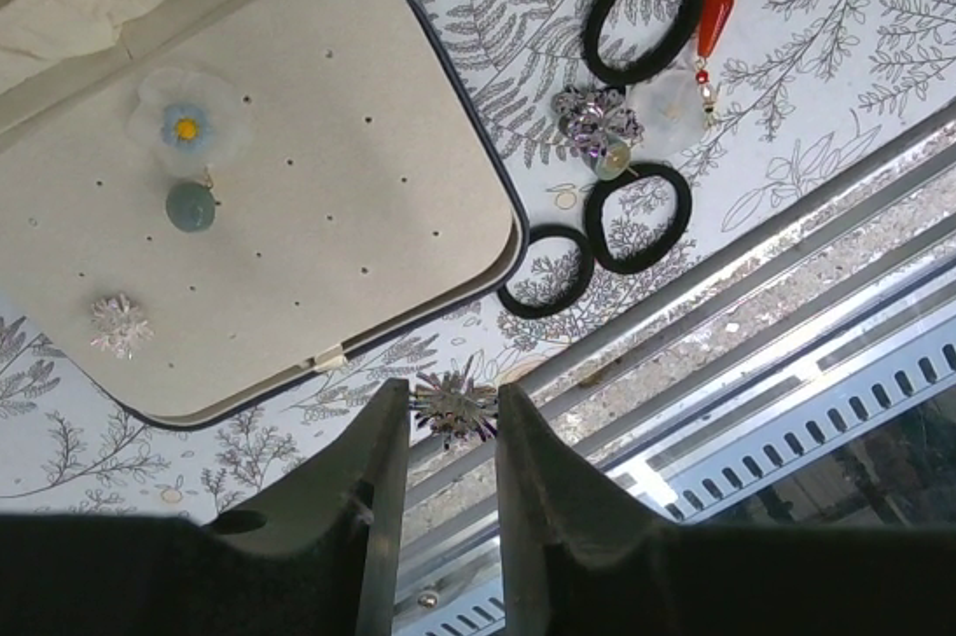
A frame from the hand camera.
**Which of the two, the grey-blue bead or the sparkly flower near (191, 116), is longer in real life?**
sparkly flower

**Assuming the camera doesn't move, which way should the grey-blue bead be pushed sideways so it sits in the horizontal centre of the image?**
right

